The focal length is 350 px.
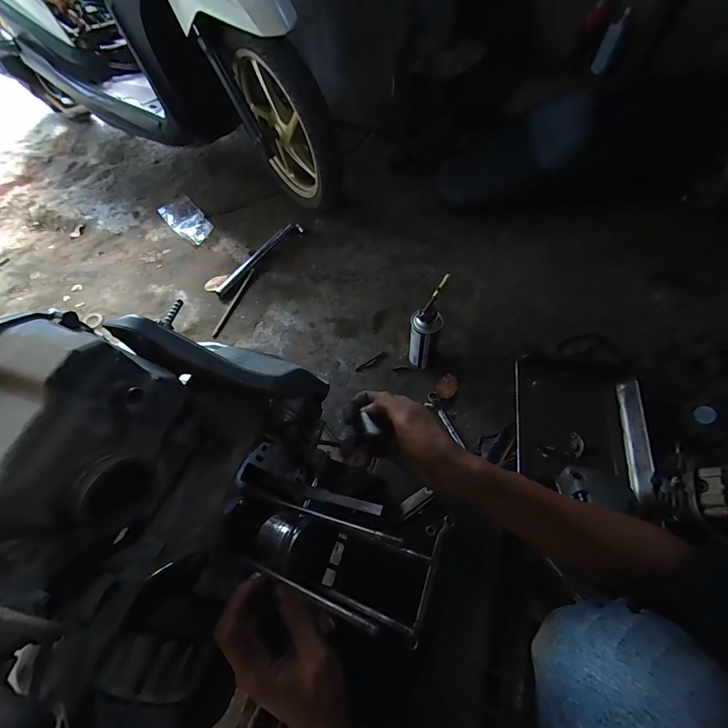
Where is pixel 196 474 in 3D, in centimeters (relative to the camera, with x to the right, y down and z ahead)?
(-16.1, 10.6, 34.1)

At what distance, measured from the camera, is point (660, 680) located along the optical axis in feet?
0.678

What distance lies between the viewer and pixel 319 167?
0.930m

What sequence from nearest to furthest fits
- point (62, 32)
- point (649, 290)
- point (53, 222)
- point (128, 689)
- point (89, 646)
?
1. point (89, 646)
2. point (128, 689)
3. point (649, 290)
4. point (62, 32)
5. point (53, 222)

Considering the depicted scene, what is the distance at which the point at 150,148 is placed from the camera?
1.438 meters

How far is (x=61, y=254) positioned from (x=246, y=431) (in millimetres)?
1250

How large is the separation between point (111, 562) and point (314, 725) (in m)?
0.212

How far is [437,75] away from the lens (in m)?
1.025

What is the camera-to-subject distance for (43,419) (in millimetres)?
232

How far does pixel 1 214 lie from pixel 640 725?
1918 millimetres

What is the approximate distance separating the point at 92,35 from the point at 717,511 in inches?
75.45

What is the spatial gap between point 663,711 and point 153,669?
1.164ft

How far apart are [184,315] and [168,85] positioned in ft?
2.044

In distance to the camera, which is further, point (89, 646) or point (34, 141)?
point (34, 141)

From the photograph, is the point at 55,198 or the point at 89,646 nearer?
the point at 89,646

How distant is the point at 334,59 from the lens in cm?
115.8

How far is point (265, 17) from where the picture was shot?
708 mm

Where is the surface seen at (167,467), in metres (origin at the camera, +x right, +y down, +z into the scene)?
(-0.183, 0.096, 0.331)

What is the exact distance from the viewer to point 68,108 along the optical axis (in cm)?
133.7

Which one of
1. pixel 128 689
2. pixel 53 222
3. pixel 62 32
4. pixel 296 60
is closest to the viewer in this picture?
pixel 128 689

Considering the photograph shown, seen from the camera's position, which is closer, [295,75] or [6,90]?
[295,75]

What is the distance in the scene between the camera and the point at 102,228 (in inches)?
46.74

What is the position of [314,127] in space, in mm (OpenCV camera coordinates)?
(-121, -574, 862)
